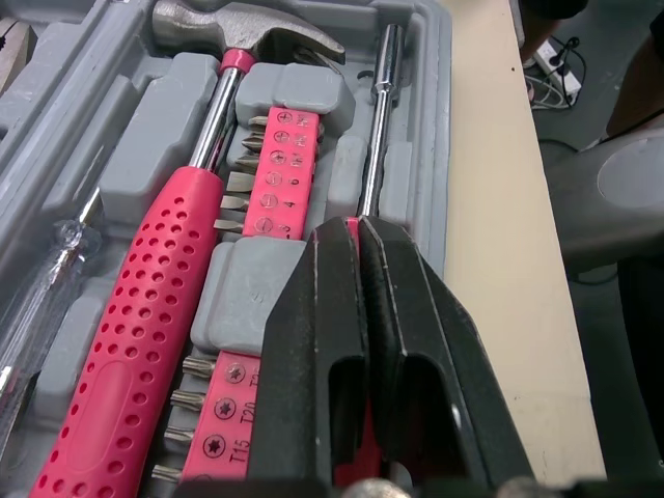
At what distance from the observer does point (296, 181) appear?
0.12m

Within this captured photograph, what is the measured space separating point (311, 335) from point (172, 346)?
0.170ft

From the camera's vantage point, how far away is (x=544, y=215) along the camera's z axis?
0.13 m

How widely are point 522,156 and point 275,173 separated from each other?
0.292 ft

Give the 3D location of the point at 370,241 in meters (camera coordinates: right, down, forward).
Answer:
(0.009, -0.001, 0.090)

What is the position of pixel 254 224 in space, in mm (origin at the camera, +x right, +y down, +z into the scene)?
(-21, -6, 109)

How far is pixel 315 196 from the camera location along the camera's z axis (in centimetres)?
12.4

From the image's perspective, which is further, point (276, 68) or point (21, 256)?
point (276, 68)

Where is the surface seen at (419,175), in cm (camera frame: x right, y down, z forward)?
(2.5, -2.1, 11.8)

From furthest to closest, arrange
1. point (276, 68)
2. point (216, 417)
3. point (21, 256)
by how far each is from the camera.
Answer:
point (276, 68)
point (21, 256)
point (216, 417)

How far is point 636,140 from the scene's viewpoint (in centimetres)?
27.6

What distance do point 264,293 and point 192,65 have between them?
0.09 meters

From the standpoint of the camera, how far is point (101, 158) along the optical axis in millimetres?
125

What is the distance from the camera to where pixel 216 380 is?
0.292 feet

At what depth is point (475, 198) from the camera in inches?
5.29

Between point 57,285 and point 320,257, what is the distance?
0.07 meters

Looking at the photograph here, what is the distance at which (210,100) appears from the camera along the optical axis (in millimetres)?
139

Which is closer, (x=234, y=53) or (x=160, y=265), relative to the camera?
(x=160, y=265)

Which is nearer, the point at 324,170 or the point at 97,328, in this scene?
the point at 97,328

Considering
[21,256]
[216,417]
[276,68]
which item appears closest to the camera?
[216,417]

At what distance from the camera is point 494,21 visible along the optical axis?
0.18 meters

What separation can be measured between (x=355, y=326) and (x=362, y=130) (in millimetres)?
91
